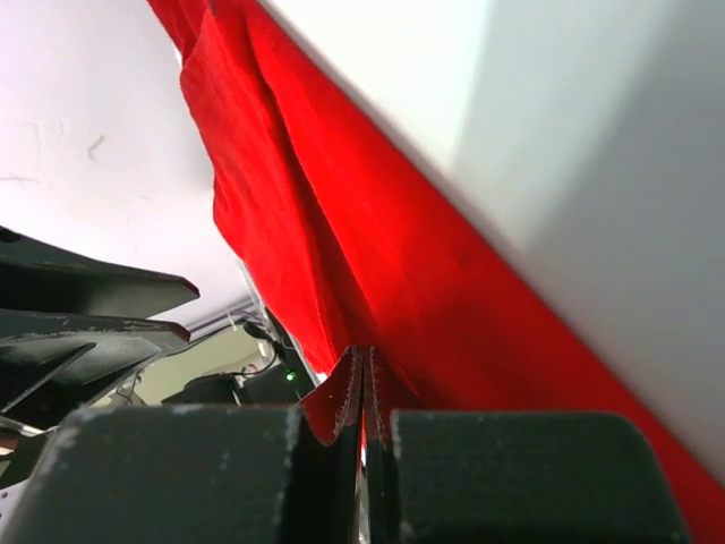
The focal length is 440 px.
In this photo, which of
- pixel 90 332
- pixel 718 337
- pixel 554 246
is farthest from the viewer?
pixel 90 332

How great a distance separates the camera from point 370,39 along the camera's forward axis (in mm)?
109

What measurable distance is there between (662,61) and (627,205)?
0.021 meters

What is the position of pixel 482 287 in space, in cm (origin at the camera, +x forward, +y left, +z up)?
(11.1, -3.0, -0.1)

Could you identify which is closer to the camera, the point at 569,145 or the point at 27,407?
the point at 569,145

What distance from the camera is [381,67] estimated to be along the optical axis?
0.111 meters

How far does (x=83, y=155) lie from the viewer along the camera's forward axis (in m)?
0.509

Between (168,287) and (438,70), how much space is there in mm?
177

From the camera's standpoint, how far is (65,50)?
42.6cm

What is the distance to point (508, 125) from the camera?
0.083 meters

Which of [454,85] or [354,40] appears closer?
[454,85]

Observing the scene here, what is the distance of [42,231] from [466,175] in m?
0.632

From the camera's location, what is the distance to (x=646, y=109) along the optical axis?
0.192ft

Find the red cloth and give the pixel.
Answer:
[391, 300]

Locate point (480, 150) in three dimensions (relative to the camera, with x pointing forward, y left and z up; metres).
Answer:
(0.093, -0.025, 0.028)

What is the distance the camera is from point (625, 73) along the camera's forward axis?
0.193ft

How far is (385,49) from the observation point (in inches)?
4.18

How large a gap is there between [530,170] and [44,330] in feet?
0.633
